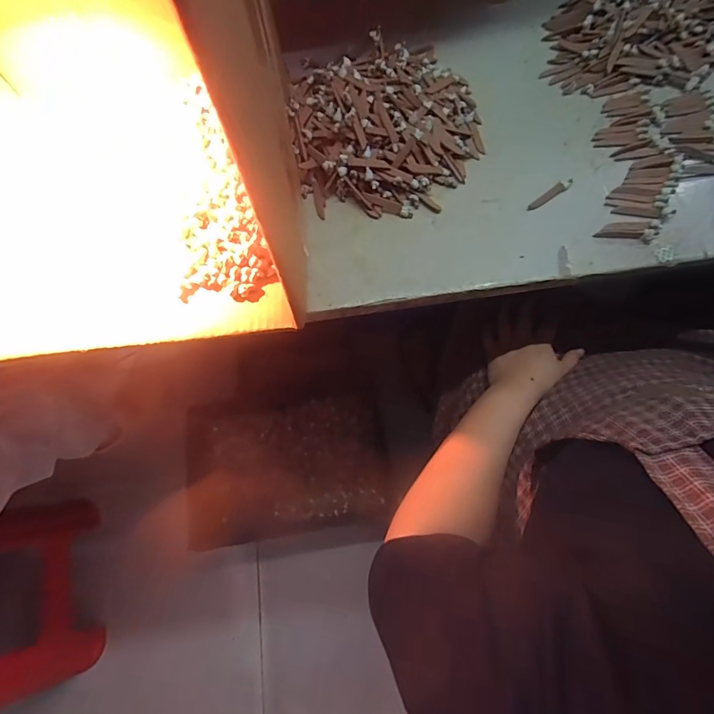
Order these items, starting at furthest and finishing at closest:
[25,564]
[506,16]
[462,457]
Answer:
[25,564]
[506,16]
[462,457]

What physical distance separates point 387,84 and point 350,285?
0.24 m

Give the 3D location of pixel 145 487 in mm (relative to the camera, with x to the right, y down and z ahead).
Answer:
(-528, 326, 1009)

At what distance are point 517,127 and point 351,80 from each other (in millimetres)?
200

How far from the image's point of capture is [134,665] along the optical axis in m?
0.93

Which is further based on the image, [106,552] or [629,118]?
[106,552]

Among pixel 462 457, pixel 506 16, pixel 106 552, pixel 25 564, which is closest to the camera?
pixel 462 457

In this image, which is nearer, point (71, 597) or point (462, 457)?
point (462, 457)

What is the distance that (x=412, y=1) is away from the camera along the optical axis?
507 mm

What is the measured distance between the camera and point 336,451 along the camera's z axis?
94.1 cm

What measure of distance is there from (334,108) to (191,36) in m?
0.32

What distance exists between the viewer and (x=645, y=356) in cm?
47.4

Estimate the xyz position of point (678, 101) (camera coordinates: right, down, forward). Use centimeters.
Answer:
(36.6, -29.1, 46.1)

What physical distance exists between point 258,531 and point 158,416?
15.26 inches

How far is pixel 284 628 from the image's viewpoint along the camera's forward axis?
3.202 ft

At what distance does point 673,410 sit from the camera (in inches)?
10.35

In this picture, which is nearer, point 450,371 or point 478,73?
point 478,73

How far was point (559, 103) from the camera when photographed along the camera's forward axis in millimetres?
480

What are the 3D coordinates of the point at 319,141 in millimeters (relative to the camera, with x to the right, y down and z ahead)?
(-41, -234, 439)

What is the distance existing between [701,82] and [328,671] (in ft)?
4.10

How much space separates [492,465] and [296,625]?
837 mm

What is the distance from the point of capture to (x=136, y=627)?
950 millimetres

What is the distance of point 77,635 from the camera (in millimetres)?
871
